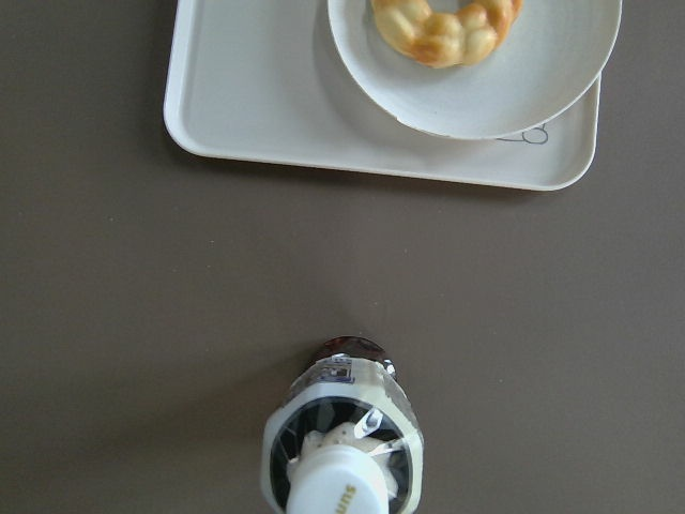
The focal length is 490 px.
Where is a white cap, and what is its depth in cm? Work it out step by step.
Position in the image: (338, 479)
Endpoints: (292, 479), (383, 479)
Span in the image = 383 − 292 = 91 px
True span ≈ 2.7 cm
Distance = focal length × true span ÷ span in the image = 490 × 2.7 ÷ 91 = 14.5 cm
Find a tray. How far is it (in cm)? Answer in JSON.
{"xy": [262, 90], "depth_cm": 36.8}
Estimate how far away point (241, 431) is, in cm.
35.4
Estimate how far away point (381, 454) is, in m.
0.17
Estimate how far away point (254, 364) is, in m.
0.36
